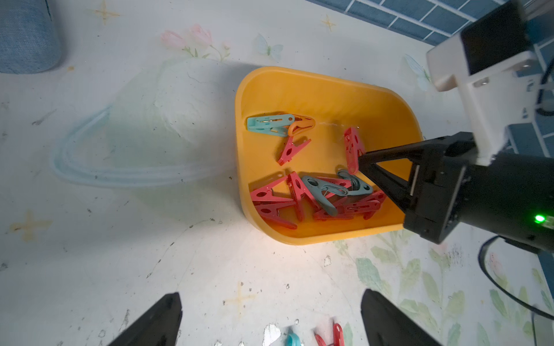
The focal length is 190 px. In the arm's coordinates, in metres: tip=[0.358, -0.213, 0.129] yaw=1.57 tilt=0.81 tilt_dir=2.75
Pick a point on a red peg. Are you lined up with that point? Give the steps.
Red peg: at (268, 210)
Spot straight below the gripper: (229, 267)
Error right in the image ~ 0.040 m
Error up in the image ~ 0.055 m
Image right, in the arm's axes = (cos(yaw), sin(yaw)) = (cos(1.57), sin(1.57)) = (0.001, 1.000)
Image up, in the arm's axes = (-sin(yaw), cos(yaw)) = (-1.000, 0.001)
Move = error right * image right + error up * image up = 0.040 * (0.001, 1.000) + 0.055 * (-1.000, 0.001) = (-0.055, 0.040) m
Target = tip + move = (0.358, -0.213) + (-0.055, 0.040) = (0.303, -0.173) m
Length of the move = sqrt((-0.055)**2 + 0.040**2) = 0.068 m
Lined up (within 0.02 m)? 0.068 >= 0.02, so no
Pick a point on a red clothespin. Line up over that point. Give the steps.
Red clothespin: at (291, 149)
Spot straight below the gripper: (229, 267)
Error right in the image ~ 0.069 m
Error up in the image ~ 0.128 m
Image right, in the arm's axes = (cos(yaw), sin(yaw)) = (cos(1.57), sin(1.57)) = (0.001, 1.000)
Image up, in the arm's axes = (-sin(yaw), cos(yaw)) = (-1.000, 0.001)
Move = error right * image right + error up * image up = 0.069 * (0.001, 1.000) + 0.128 * (-1.000, 0.001) = (-0.128, 0.069) m
Target = tip + move = (0.358, -0.213) + (-0.128, 0.069) = (0.230, -0.144) m
Length of the move = sqrt((-0.128)**2 + 0.069**2) = 0.145 m
Lined up already (within 0.02 m)? 0.145 >= 0.02, so no
